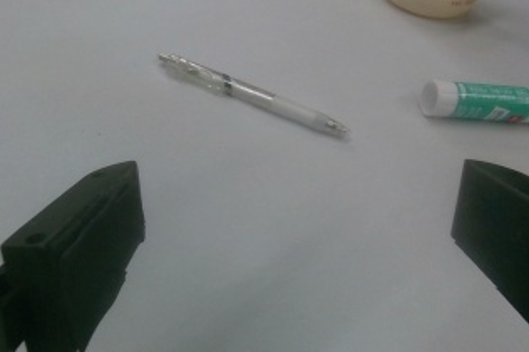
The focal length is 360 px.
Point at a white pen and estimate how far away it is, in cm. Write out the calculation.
Position in the image: (205, 76)
Opposite edges: (163, 61), (349, 131)
Size in pixels = sqrt((349 - 163)**2 + (131 - 61)**2) = 199 px
Physical size ~ 14.6 cm
Distance = focal length * physical size / size in pixels = 360 * 14.6 / 199 = 26.4 cm
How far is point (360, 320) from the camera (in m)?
0.15
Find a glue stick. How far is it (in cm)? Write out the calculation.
Position in the image: (513, 104)
Opposite edges: (491, 119), (494, 84)
Size in pixels = sqrt((494 - 491)**2 + (119 - 84)**2) = 35 px
Physical size ~ 2.5 cm
Distance = focal length * physical size / size in pixels = 360 * 2.5 / 35 = 25.7 cm
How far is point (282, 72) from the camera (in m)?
0.28
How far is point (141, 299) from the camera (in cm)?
15.0
